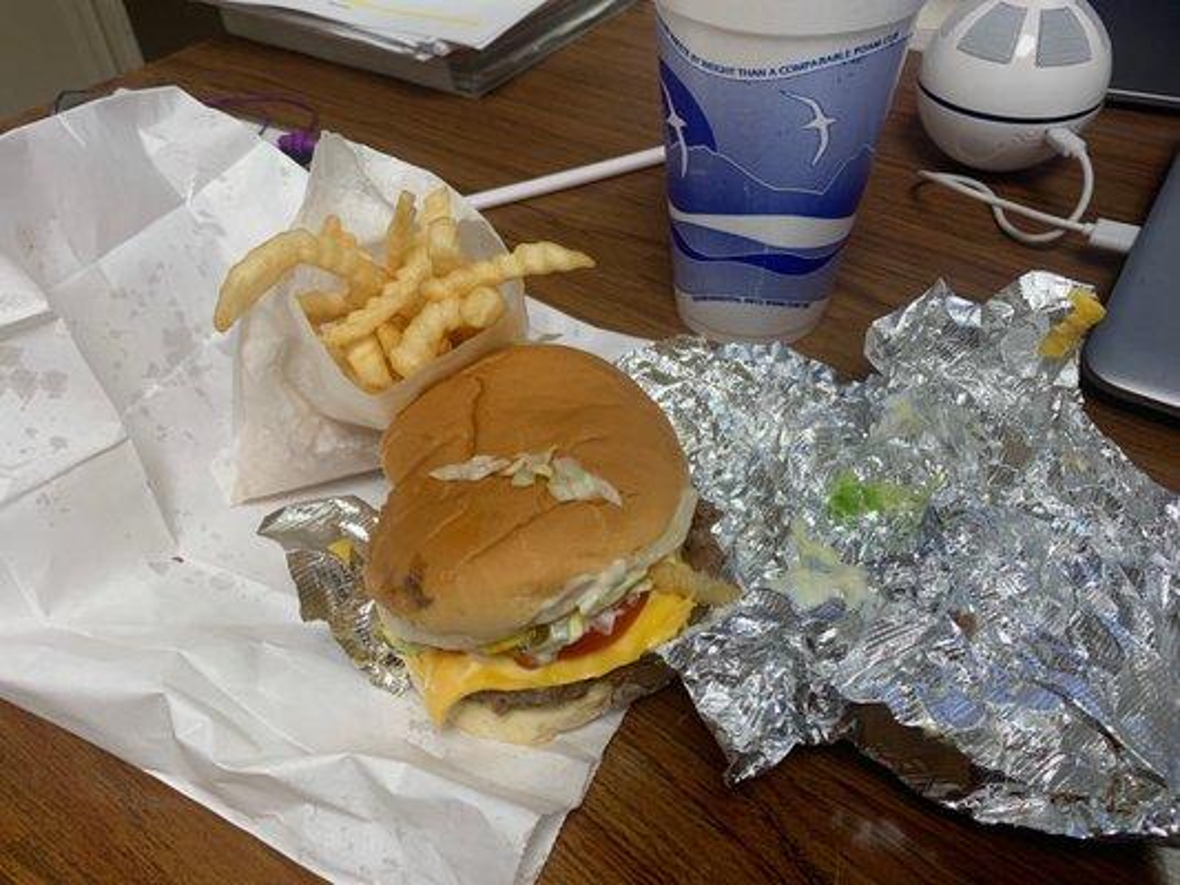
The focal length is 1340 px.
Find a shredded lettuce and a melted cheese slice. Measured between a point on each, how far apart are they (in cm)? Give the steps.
Shredded lettuce: pixel (532, 470), depth ≈ 46.0 cm
Melted cheese slice: pixel (512, 675), depth ≈ 46.3 cm
Difference across the image ≈ 7.1 cm
Depth difference = 46.3 - 46.0 = 0.3 cm
Straight-line distance = √(difference across the image² + depth difference²) = √(7.1² + 0.3²) = 7.1 cm
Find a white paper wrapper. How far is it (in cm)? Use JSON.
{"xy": [299, 370], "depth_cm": 53.3}
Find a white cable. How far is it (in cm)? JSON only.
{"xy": [1063, 226], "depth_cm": 58.5}
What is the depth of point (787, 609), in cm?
46.2
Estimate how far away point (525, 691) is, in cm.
46.2
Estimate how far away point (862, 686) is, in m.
0.428
